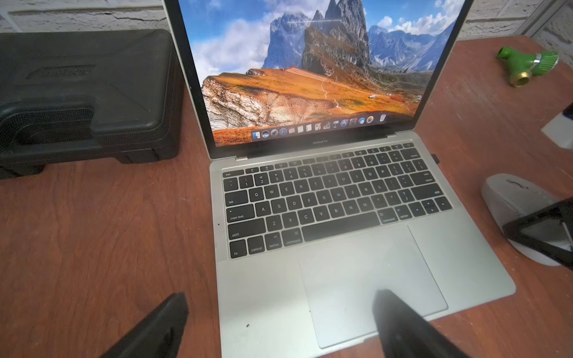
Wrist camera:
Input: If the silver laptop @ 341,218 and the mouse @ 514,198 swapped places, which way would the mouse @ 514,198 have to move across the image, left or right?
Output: Left.
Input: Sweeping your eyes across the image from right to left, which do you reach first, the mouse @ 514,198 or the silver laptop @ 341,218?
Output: The mouse.
